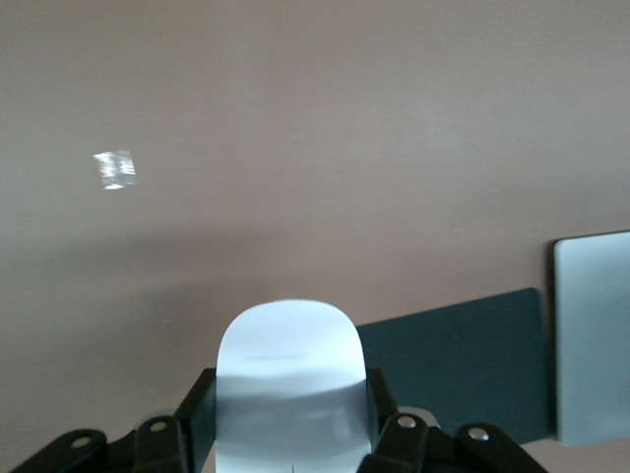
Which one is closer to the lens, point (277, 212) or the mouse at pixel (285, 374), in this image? mouse at pixel (285, 374)
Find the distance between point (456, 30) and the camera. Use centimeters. 32.6
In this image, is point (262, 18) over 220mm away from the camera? Yes.
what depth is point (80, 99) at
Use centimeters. 30.6
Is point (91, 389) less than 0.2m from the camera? No.
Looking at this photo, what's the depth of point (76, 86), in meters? 0.305
